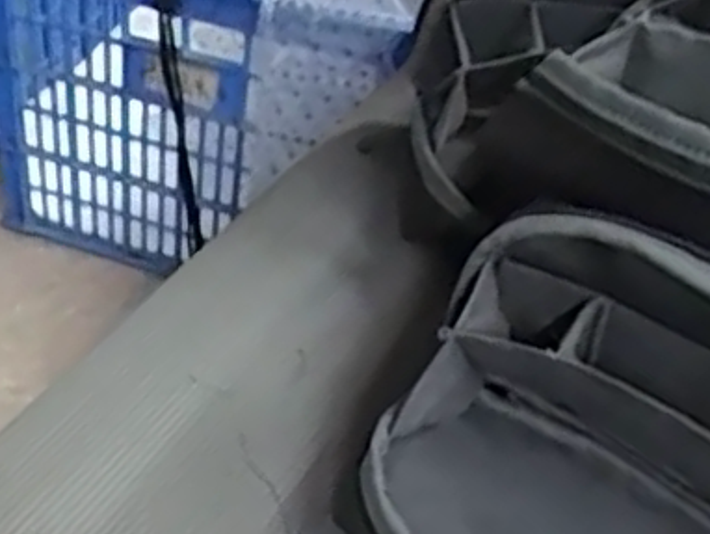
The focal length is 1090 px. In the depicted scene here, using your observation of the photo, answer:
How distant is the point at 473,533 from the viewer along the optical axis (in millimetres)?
388

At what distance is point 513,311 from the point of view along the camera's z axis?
0.40 m

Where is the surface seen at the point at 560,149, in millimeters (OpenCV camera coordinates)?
(72, -41, 407)

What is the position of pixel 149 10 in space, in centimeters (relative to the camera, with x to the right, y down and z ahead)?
(-30.2, -37.4, 159.5)

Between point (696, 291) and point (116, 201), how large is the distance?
5.160 feet

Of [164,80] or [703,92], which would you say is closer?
[703,92]

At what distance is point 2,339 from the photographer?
163.4cm

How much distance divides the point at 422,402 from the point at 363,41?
1.17m

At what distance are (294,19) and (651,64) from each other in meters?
1.13

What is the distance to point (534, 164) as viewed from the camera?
425 millimetres

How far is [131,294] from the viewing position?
5.845 feet

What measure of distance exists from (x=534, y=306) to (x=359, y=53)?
114.6cm

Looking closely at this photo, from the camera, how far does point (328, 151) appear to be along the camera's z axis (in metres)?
0.61

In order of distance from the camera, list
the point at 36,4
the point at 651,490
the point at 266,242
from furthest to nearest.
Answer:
the point at 36,4, the point at 266,242, the point at 651,490

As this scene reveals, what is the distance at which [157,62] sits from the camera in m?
1.65

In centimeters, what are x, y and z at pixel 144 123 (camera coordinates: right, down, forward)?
(-33.8, -22.8, 172.7)

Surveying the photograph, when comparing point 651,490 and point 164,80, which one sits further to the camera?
point 164,80

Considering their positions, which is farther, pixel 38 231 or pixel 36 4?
pixel 38 231

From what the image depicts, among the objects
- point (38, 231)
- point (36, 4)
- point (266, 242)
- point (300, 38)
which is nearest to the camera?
point (266, 242)

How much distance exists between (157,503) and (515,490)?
0.13 metres

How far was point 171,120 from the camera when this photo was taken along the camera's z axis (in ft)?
5.58

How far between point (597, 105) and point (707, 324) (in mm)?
86

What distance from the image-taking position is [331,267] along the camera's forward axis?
519mm
